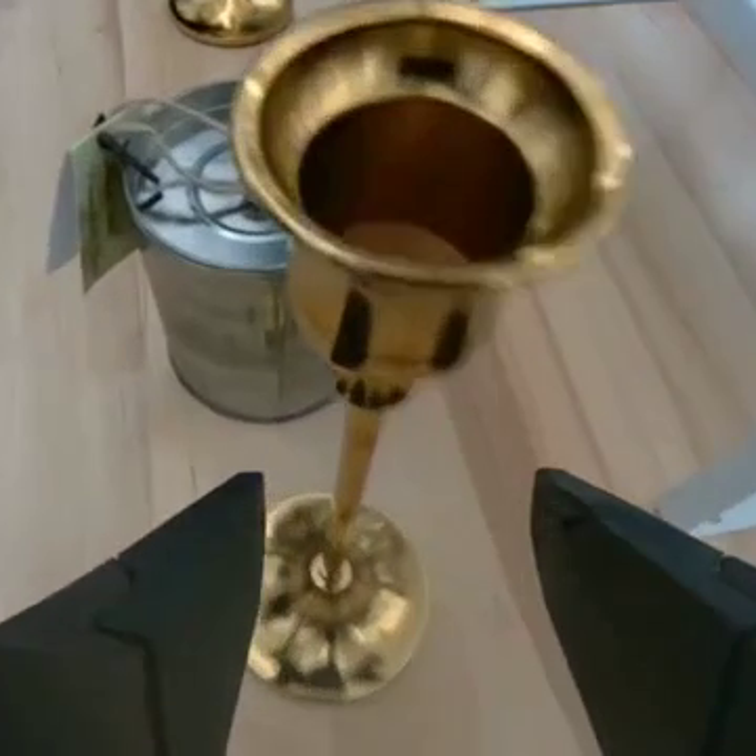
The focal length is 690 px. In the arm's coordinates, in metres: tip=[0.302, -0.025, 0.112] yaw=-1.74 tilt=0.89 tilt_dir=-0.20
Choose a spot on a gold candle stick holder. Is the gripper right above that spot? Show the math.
Gold candle stick holder: pixel (431, 145)
Spot straight below the gripper: (405, 499)
Error right in the image ≈ -0.002 m
Error up in the image ≈ 0.018 m
Image right, in the arm's axes = (cos(yaw), sin(yaw)) = (cos(-1.74), sin(-1.74)) = (-0.168, -0.986)
Image up, in the arm's axes = (-sin(yaw), cos(yaw)) = (0.986, -0.168)
Move = error right × image right + error up × image up = -0.002 × (-0.168, -0.986) + 0.018 × (0.986, -0.168) = (0.018, -0.001) m
Target = tip + move = (0.302, -0.025) + (0.018, -0.001) = (0.320, -0.026) m
Length of the move = √(0.018² + (-0.001)²) = 0.018 m
Lined up (within 0.02 m)? 0.018 < 0.02, so yes
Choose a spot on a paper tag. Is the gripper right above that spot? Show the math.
Paper tag: pixel (95, 232)
Spot straight below the gripper: (405, 499)
Error right in the image ≈ -0.080 m
Error up in the image ≈ 0.100 m
Image right, in the arm's axes = (cos(yaw), sin(yaw)) = (cos(-1.74), sin(-1.74)) = (-0.168, -0.986)
Image up, in the arm's axes = (-sin(yaw), cos(yaw)) = (0.986, -0.168)
Move = error right × image right + error up × image up = -0.080 × (-0.168, -0.986) + 0.100 × (0.986, -0.168) = (0.112, 0.062) m
Target = tip + move = (0.302, -0.025) + (0.112, 0.062) = (0.414, 0.037) m
Length of the move = √(0.112² + 0.062²) = 0.128 m
Lined up (within 0.02 m)? 0.128 ≥ 0.02, so no
